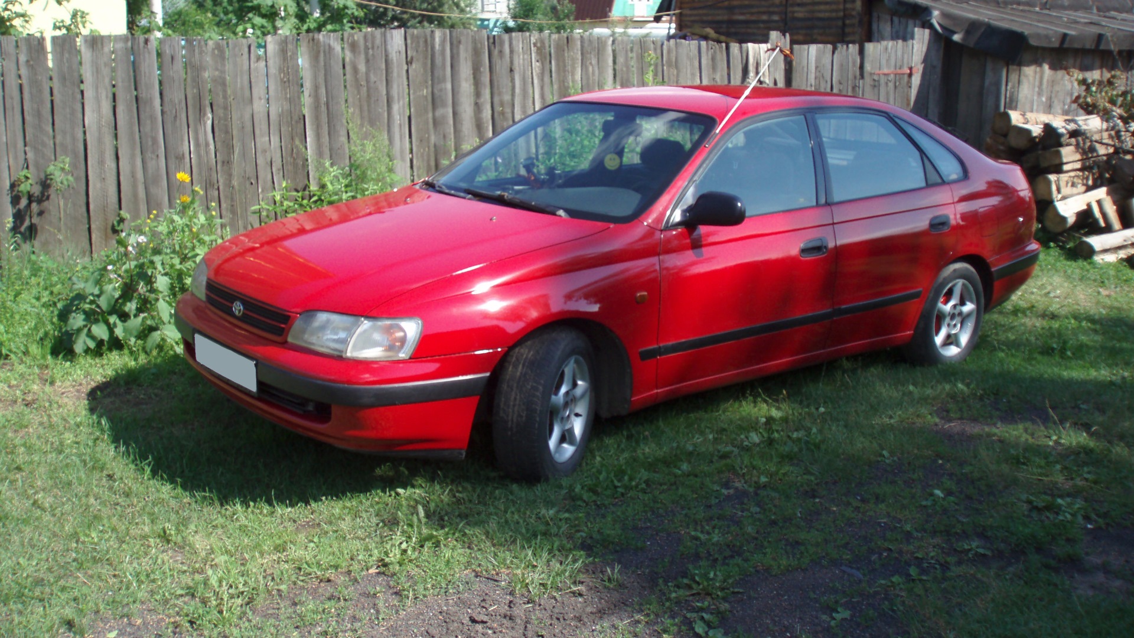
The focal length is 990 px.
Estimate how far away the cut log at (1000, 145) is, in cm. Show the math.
Endpoints: (984, 141), (1021, 156)
Physical span ~ 40.7 cm
Span in the image = sqrt((1021 - 984)**2 + (156 - 141)**2) = 40 px
Distance = focal length * physical span / span in the image = 990 * 40.7 / 40 = 1007.3 cm
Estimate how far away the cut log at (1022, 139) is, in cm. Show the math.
Endpoints: (1007, 135), (1042, 135)
Physical span ~ 34.0 cm
Span in the image = 1042 - 1007 = 35 px
Distance = focal length * physical span / span in the image = 990 * 34.0 / 35 = 961.7 cm
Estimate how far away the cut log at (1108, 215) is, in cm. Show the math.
Endpoints: (1104, 196), (1115, 231)
Physical span ~ 33.5 cm
Span in the image = sqrt((1115 - 1104)**2 + (231 - 196)**2) = 37 px
Distance = focal length * physical span / span in the image = 990 * 33.5 / 37 = 896.4 cm
